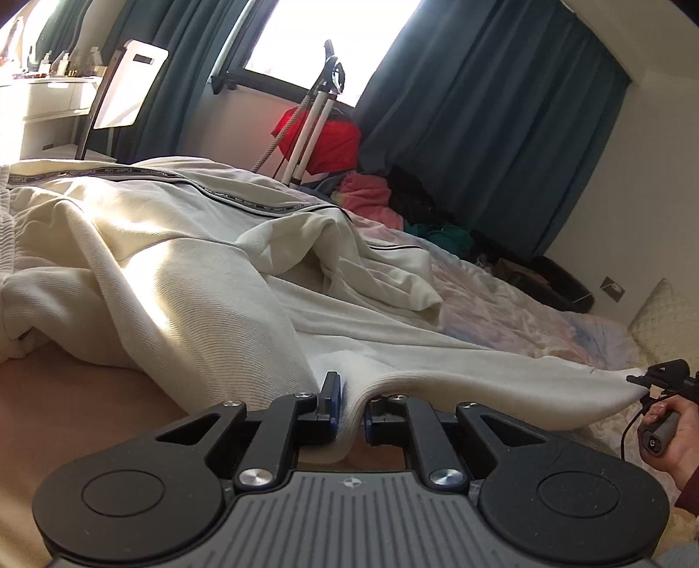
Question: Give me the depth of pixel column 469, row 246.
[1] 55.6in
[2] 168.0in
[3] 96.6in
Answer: [1]

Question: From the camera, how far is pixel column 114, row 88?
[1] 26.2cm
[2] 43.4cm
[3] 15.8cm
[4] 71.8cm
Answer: [4]

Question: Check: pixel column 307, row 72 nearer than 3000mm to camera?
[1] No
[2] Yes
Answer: [2]

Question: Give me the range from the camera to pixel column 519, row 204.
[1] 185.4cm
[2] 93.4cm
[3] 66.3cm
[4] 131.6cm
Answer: [1]

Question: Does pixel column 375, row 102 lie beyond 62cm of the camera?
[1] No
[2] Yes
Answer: [2]

